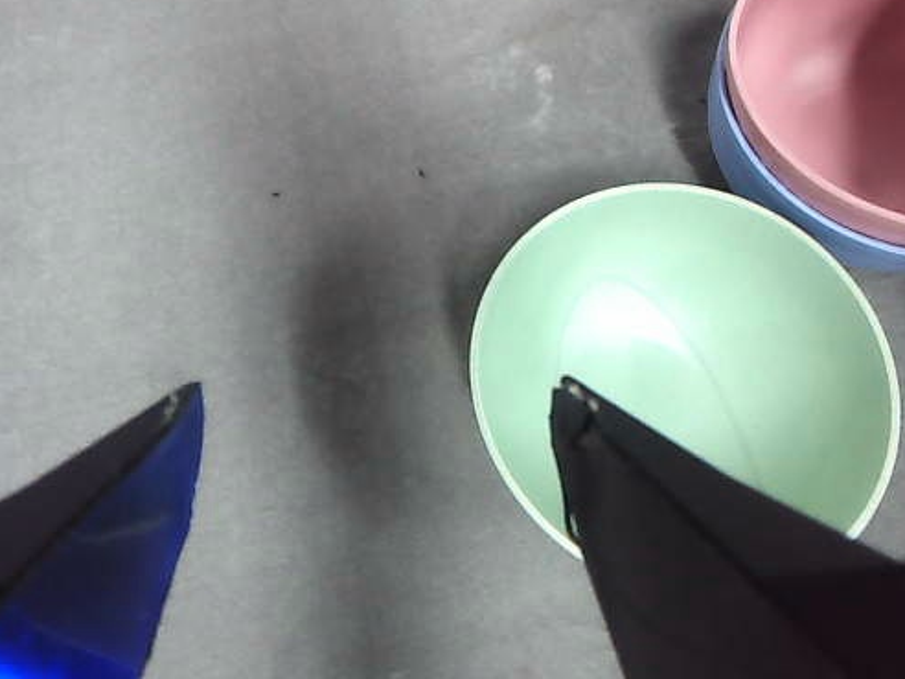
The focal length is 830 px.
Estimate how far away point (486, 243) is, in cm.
40.6
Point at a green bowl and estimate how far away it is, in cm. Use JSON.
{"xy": [688, 367], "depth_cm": 36.4}
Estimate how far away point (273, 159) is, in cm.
43.2
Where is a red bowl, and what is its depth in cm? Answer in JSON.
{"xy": [854, 72], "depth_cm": 40.7}
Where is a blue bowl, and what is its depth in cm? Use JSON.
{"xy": [753, 173], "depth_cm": 34.3}
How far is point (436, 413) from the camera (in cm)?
37.8
